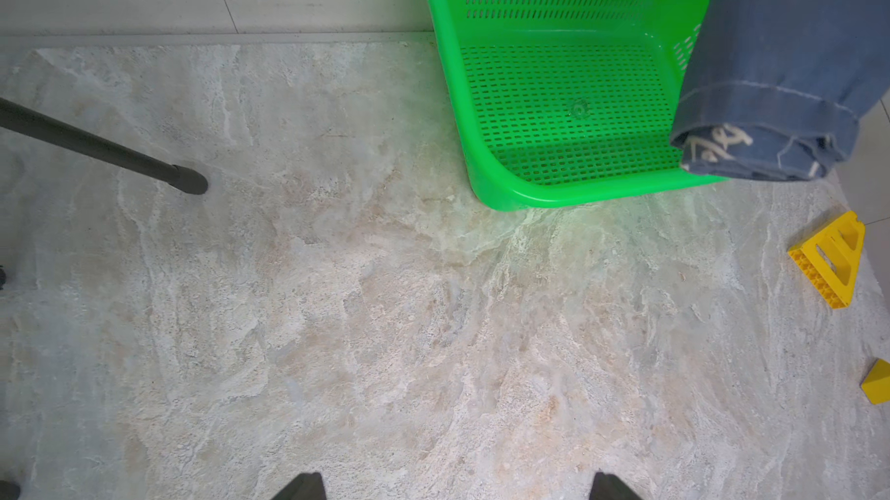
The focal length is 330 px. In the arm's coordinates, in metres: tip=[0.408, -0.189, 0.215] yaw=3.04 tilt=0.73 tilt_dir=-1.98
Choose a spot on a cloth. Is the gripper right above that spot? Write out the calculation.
Cloth: pixel (798, 55)
Where the gripper would land: (405, 403)
Error right in the picture ~ 0.165 m
Error up in the picture ~ 0.166 m
Picture right, in the arm's axes = (cos(yaw), sin(yaw)) = (cos(3.04), sin(3.04)) = (-0.995, 0.101)
Picture up, in the arm's axes = (-sin(yaw), cos(yaw)) = (-0.101, -0.995)
Move = error right * picture right + error up * picture up = 0.165 * (-0.995, 0.101) + 0.166 * (-0.101, -0.995) = (-0.181, -0.149) m
New position = tip + move = (0.408, -0.189) + (-0.181, -0.149) = (0.227, -0.338) m
Distance to move = sqrt((-0.181)**2 + (-0.149)**2) = 0.234 m
Lined up (within 0.02 m)? 0.234 >= 0.02, so no
